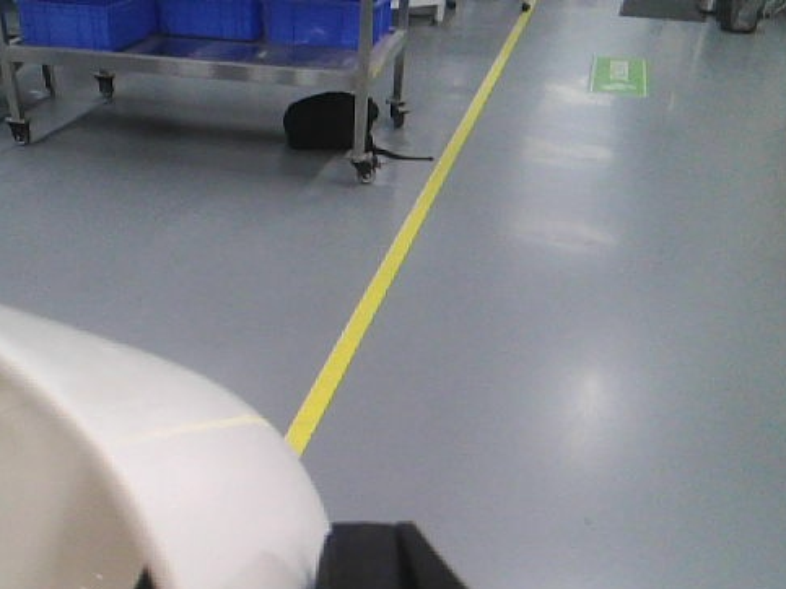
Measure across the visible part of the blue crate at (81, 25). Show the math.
Actual span ≈ 50.2 cm
Edge pixels: (20, 25), (157, 25)
Span in pixels = 157 − 20 = 137 px
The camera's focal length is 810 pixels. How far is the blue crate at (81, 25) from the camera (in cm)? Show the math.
Depth = focal length × actual span ÷ span in pixels = 810 × 50.2 ÷ 137 = 296.8 cm
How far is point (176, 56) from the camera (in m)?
2.90
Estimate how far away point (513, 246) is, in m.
2.42
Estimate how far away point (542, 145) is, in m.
3.11
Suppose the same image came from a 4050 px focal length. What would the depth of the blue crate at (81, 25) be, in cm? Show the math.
Depth = focal length × actual span ÷ span in pixels = 4050 × 50.2 ÷ 137 = 1484.0 cm
